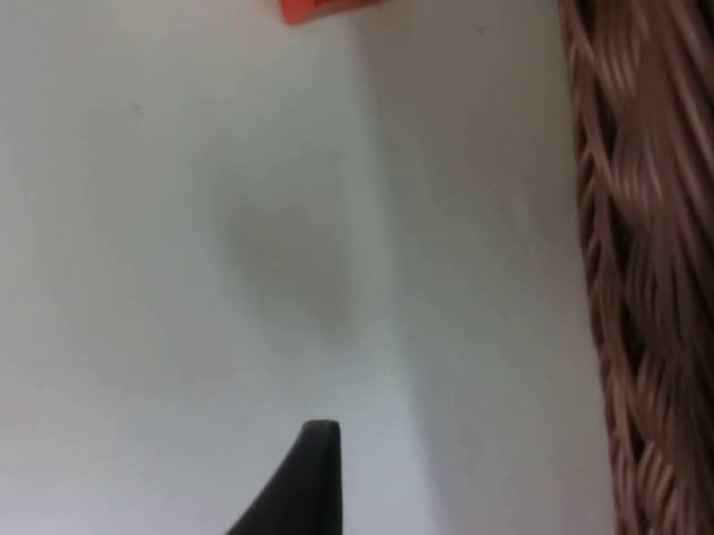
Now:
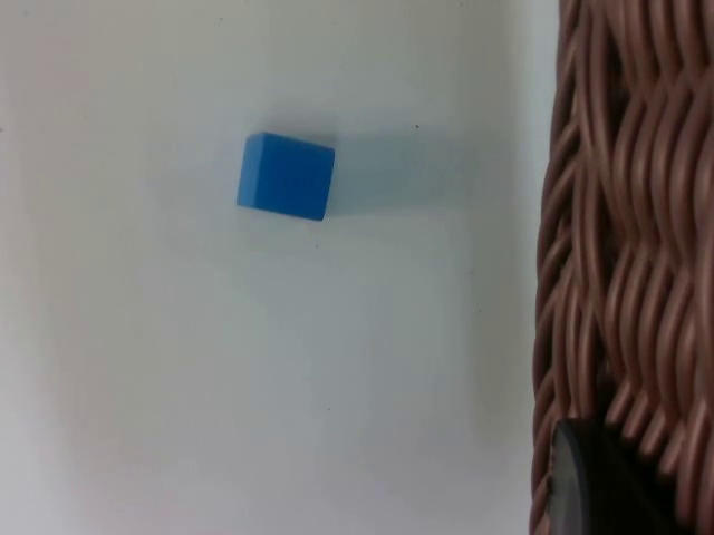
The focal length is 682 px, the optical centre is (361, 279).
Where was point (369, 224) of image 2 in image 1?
out of view
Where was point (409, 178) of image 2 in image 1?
out of view
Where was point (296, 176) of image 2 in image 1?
out of view
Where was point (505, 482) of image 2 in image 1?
out of view
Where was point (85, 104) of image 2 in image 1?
out of view
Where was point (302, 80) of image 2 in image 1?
out of view
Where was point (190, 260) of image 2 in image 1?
out of view
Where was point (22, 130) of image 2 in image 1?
out of view
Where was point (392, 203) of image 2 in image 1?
out of view
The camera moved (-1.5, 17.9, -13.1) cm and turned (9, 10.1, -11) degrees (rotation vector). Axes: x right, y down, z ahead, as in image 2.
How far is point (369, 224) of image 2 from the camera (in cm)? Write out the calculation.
In image 1: out of view, so can't triangulate
Depth by eye ≈ 30.7 cm
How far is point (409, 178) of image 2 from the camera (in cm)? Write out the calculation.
In image 1: out of view, so can't triangulate
Depth by eye ≈ 31.3 cm
